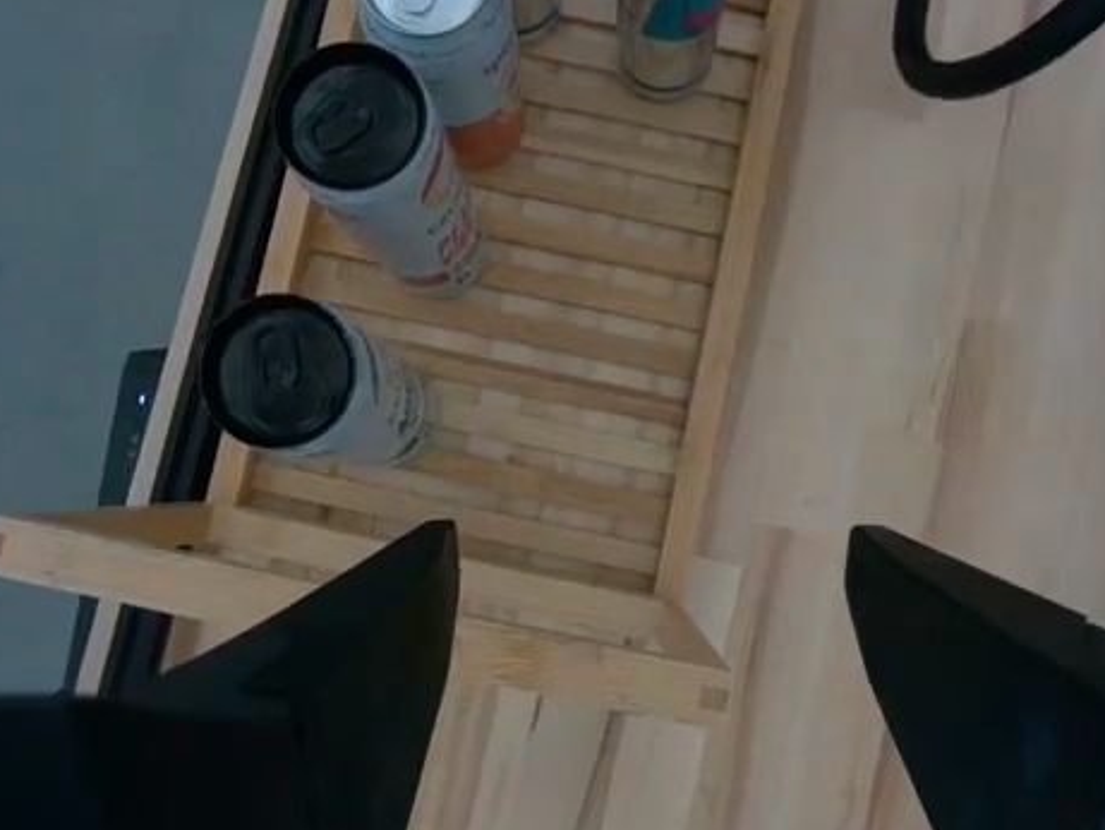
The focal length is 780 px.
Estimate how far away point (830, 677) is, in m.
0.415
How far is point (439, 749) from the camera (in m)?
0.410
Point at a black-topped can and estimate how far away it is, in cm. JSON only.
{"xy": [353, 113], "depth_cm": 27.5}
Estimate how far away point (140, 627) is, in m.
0.399
